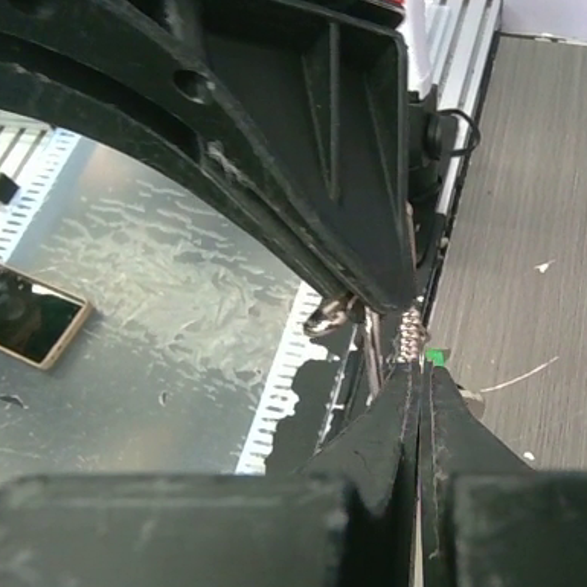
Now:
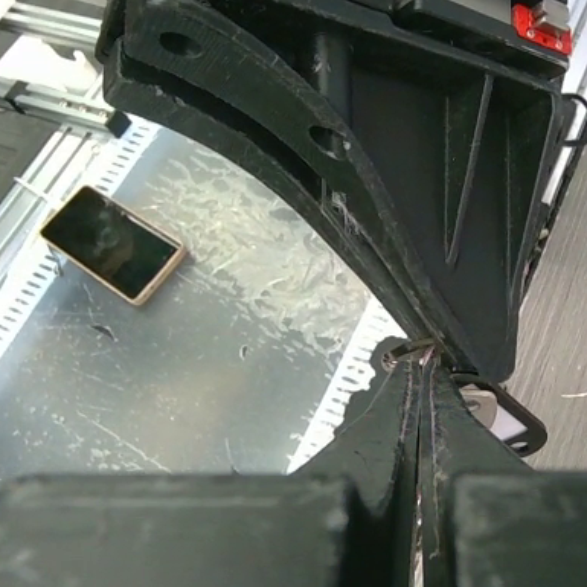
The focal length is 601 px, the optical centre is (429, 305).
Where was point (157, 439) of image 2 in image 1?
hidden
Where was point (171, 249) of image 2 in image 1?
[75, 307]
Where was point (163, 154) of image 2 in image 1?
[57, 214]
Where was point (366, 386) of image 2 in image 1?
[291, 412]
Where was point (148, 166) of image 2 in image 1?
[42, 229]
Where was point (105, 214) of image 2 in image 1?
[0, 281]
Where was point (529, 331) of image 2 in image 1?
[442, 335]
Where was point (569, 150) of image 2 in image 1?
[457, 160]
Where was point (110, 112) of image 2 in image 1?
out of view
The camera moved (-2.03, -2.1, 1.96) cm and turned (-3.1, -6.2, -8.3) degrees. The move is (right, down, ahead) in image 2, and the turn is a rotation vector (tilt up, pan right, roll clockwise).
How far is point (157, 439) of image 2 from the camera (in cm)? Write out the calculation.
In image 1: hidden, so can't triangulate
Depth by eye ≈ 55.0 cm
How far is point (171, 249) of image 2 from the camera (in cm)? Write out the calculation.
In image 1: (75, 307)
Lens distortion: small
Without the rotation = (75, 307) rotated by (3.1, 6.2, 8.3) degrees = (162, 231)
Shift in y = 231 − 249 = -18 px
Pixels from centre = 231 − 305 = -74 px
Depth = (focal length × move down − pixels from centre × move ahead) ÷ shift = (601 × (-2.1) − (-74) × 1.96) ÷ (-18) = (-1262.1 − (-145.04)) ÷ (-18) = -1117.06 ÷ (-18) = 62.1 cm
